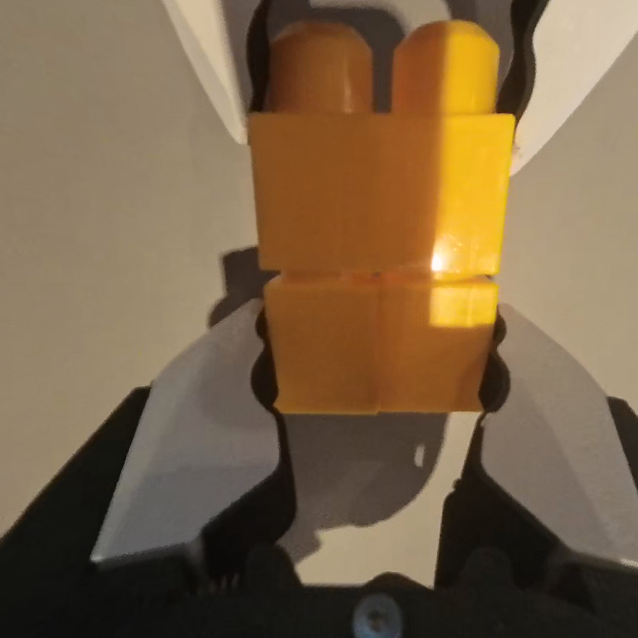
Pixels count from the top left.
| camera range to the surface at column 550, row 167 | 159 millimeters. |
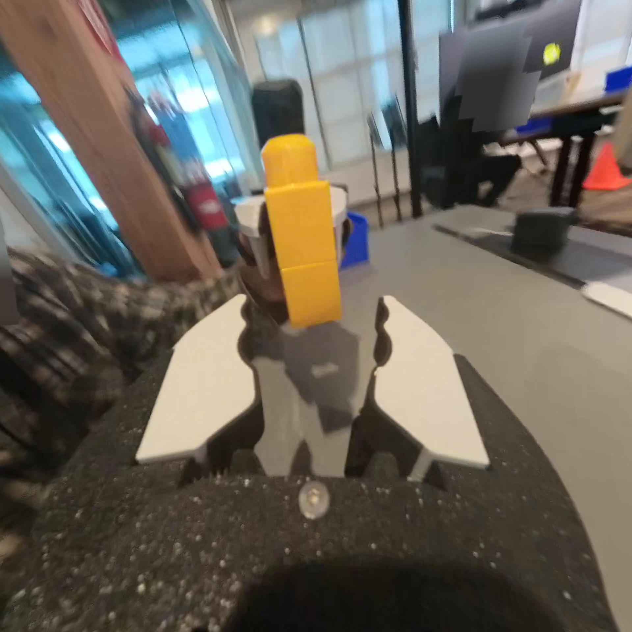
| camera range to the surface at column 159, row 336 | 427 millimeters. |
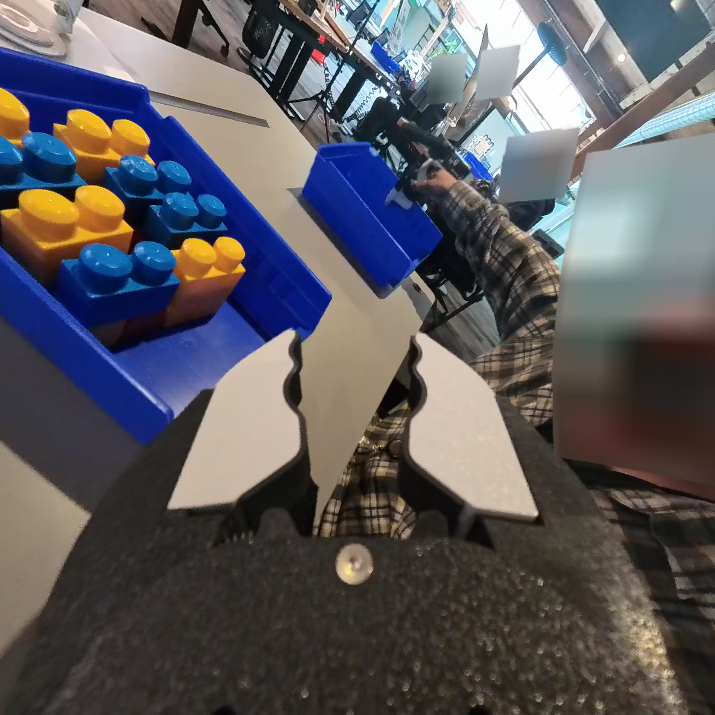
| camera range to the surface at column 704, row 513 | 224 millimeters. |
